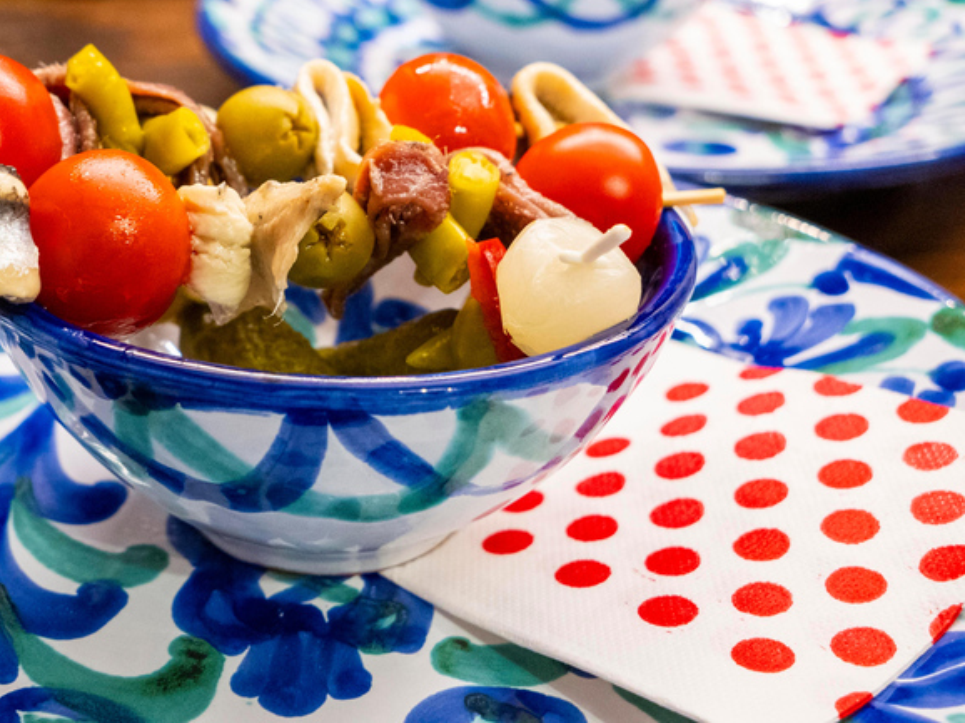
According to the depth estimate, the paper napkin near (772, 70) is 50.9 centimetres from the camera.
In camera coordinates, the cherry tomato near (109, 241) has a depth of 24.6 centimetres.
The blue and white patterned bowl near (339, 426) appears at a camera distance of 23.4 centimetres.
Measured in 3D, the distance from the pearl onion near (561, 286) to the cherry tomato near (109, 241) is 7.0 centimetres.
